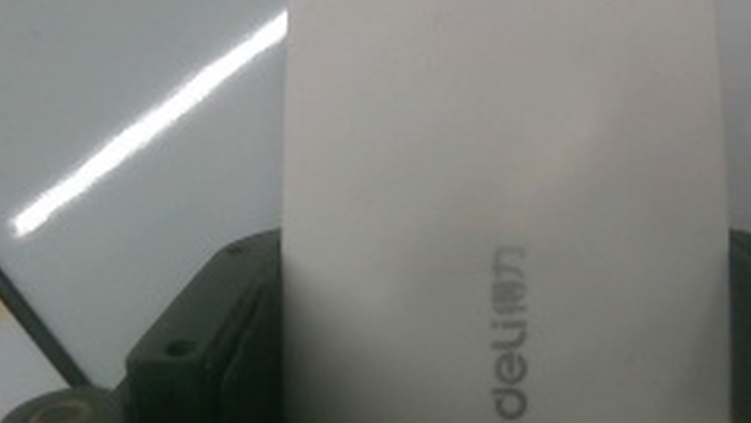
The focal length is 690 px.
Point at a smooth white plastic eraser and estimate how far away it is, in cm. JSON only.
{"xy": [506, 209], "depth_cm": 9.3}
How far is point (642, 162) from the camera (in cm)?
9.4
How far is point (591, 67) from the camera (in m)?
0.095
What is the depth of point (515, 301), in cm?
9.2
